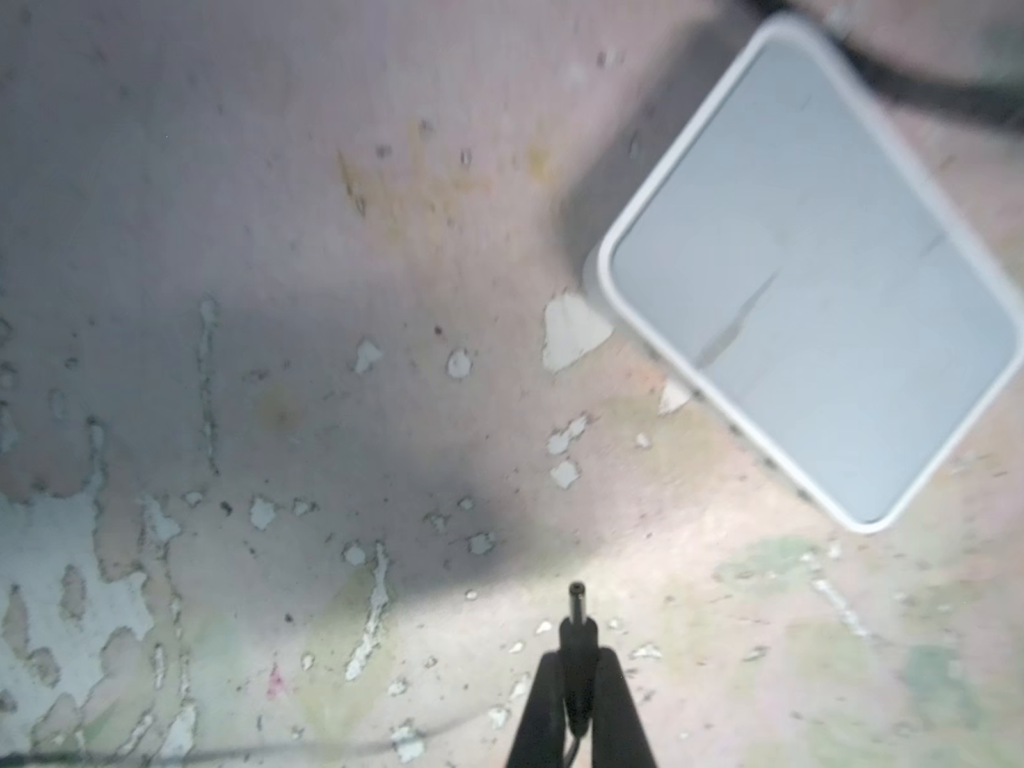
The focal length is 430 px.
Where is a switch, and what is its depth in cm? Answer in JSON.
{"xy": [813, 280], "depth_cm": 10.1}
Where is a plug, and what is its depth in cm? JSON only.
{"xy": [576, 622], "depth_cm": 9.5}
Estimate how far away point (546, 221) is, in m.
0.111
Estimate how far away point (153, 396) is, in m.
0.105
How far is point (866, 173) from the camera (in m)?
0.099
